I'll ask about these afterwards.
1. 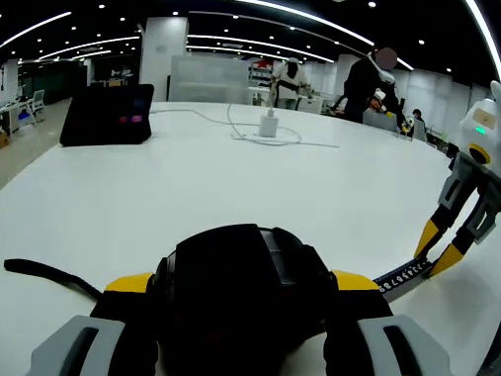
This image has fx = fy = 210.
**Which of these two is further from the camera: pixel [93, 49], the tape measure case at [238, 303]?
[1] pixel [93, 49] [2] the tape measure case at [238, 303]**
1

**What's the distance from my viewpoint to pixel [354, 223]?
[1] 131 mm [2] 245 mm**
2

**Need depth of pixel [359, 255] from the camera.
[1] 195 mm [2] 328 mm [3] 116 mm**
1

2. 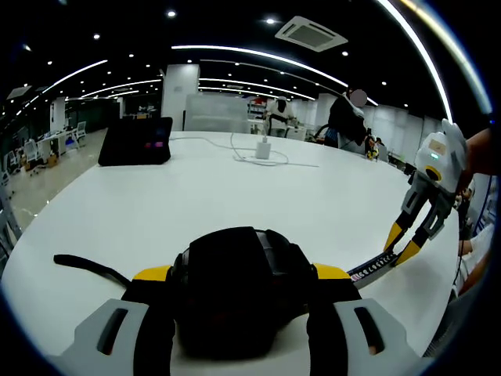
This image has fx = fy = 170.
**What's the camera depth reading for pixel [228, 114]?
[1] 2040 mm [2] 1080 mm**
2

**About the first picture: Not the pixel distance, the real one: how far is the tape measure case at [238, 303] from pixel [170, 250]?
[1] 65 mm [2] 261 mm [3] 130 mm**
3

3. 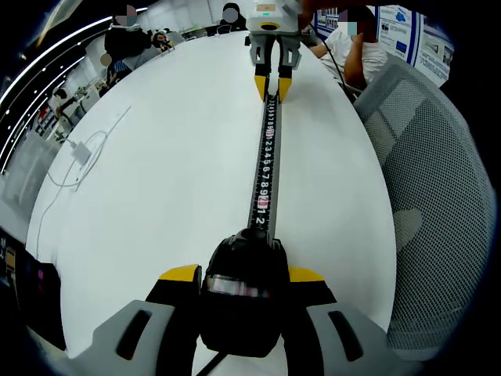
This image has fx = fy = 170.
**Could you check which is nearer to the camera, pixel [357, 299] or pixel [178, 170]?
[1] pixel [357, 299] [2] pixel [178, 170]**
1

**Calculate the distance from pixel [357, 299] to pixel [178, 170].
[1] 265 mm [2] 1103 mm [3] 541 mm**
1

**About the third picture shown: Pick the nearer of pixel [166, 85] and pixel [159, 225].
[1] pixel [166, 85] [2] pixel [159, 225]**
2

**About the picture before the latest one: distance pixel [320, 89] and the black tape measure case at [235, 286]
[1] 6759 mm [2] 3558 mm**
1

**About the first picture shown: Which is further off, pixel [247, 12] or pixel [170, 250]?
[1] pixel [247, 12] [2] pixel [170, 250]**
1

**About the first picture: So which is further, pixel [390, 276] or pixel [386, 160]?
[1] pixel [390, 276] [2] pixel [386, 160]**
2

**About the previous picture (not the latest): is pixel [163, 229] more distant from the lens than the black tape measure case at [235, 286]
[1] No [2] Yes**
2

